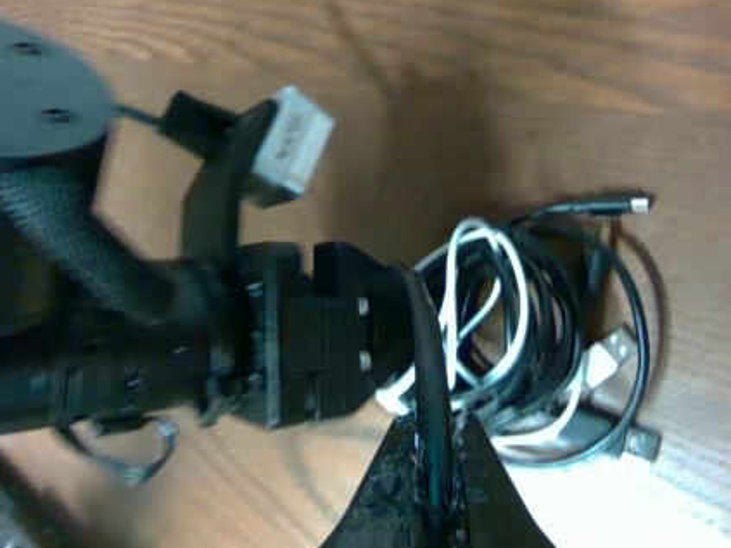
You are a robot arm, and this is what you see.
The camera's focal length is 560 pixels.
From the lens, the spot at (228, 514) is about 37 centimeters away.
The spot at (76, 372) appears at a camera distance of 18 centimeters.
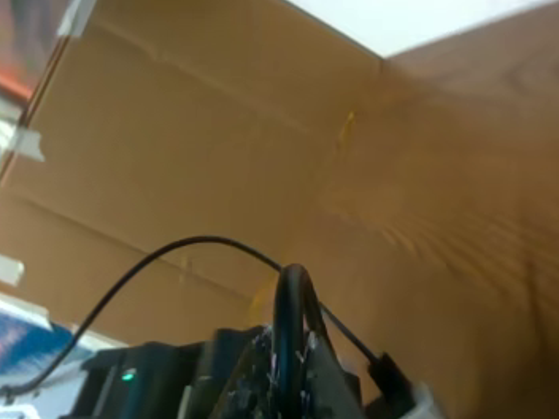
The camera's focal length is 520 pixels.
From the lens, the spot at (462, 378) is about 48 centimeters away.
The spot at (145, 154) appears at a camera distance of 107 centimeters.
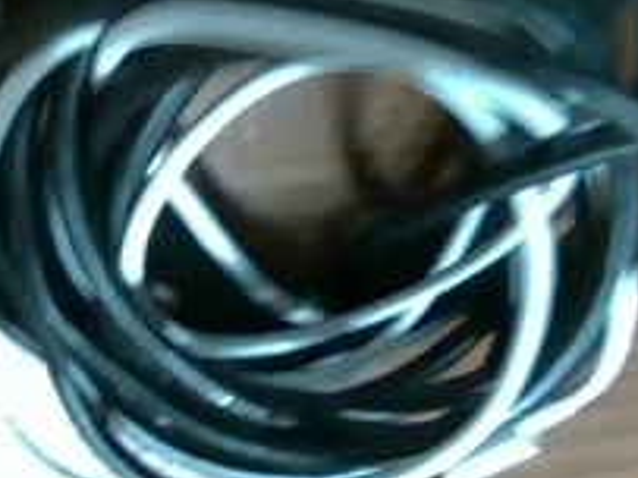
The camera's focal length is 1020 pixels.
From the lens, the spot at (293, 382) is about 16 centimeters away.
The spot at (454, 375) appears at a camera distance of 18 centimeters.
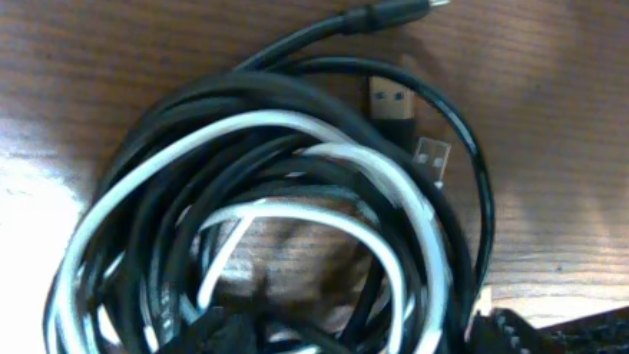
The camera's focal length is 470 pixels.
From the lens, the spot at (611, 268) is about 19 centimeters away.
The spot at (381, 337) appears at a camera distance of 13 centimeters.
